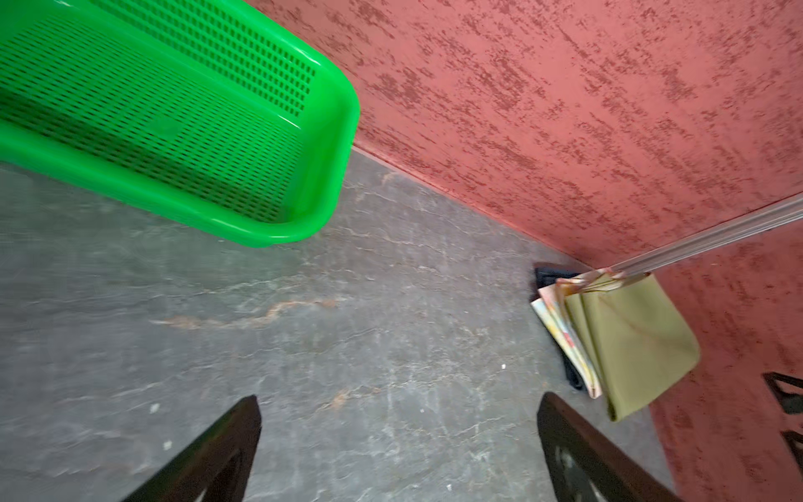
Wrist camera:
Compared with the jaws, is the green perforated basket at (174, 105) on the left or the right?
Left.
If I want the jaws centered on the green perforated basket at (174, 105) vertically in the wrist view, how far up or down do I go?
80 mm up.
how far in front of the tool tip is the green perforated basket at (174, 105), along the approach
306 mm.
